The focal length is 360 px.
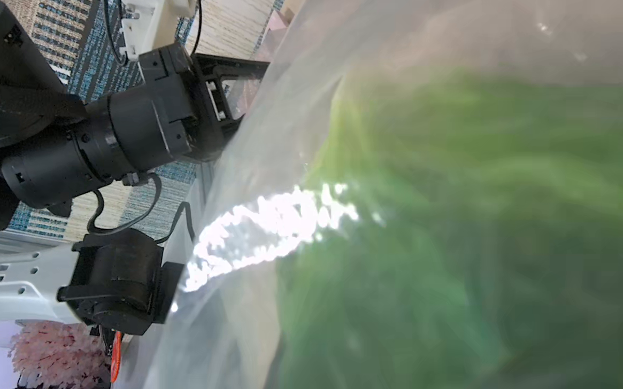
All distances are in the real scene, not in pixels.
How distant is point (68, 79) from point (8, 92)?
1.454ft

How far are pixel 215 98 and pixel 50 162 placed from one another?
0.378ft

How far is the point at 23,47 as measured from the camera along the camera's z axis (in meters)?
0.203

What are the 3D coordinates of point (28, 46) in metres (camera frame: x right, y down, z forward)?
(-0.174, -0.085, 0.207)

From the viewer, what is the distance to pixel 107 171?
0.248 meters

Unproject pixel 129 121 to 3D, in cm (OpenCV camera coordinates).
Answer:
(-12.2, -4.7, 23.4)

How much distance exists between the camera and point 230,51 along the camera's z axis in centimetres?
61.1

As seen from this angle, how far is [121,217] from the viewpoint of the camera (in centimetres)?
72.1

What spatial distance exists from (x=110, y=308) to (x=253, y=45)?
44.4cm

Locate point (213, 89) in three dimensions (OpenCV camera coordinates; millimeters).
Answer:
(-71, -72, 253)

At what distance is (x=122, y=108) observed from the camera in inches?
9.22

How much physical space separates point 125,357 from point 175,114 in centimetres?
74.2

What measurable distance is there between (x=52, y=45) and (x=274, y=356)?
0.560 metres

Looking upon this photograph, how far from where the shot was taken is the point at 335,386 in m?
0.079

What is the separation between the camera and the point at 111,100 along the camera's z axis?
238 mm

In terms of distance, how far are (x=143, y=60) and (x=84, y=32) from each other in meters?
0.427

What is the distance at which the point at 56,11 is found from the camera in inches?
19.74

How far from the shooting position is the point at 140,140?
23.9 centimetres
